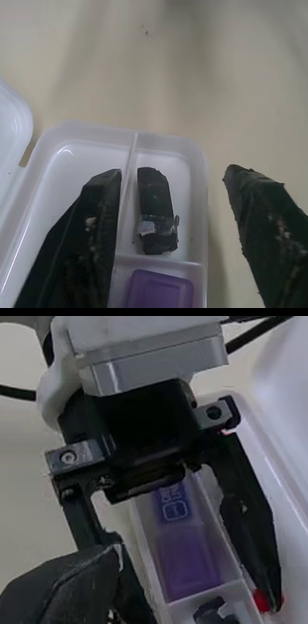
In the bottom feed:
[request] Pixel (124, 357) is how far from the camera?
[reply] Relative to the camera, pixel (124, 357) sits at a depth of 16.7 cm.
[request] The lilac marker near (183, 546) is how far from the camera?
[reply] Relative to the camera, the lilac marker near (183, 546) sits at a depth of 26.8 cm.
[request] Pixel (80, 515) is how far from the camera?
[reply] Relative to the camera, pixel (80, 515) sits at a depth of 21.5 cm.
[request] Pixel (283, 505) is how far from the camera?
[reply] Relative to the camera, pixel (283, 505) sits at a depth of 28.5 cm.
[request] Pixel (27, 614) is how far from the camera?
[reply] Relative to the camera, pixel (27, 614) sits at a depth of 7.3 cm.
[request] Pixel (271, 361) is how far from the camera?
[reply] Relative to the camera, pixel (271, 361) sits at a depth of 33.5 cm.
